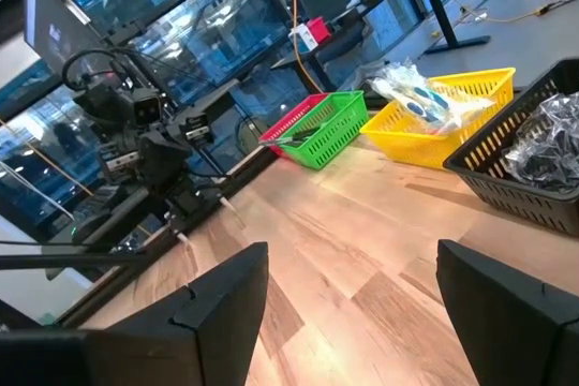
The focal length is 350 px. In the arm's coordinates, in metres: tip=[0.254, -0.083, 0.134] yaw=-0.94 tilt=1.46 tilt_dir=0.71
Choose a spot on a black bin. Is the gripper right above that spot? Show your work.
Black bin: pixel (576, 122)
Where the gripper would land: below the image
Offset right in the image ≈ 0.145 m
Offset up in the image ≈ 0.171 m
Image right, in the arm's axes = (cos(yaw), sin(yaw)) = (cos(-0.94), sin(-0.94)) = (0.590, -0.808)
Image up, in the arm's axes = (-sin(yaw), cos(yaw)) = (0.808, 0.590)
Move = offset right × image right + offset up × image up = 0.145 × (0.590, -0.808) + 0.171 × (0.808, 0.590) = (0.224, -0.016) m
New position = tip + move = (0.254, -0.083) + (0.224, -0.016) = (0.478, -0.099) m
Distance to move = √(0.224² + (-0.016)²) = 0.225 m
Lined up (within 0.02 m)? 0.225 ≥ 0.02, so no
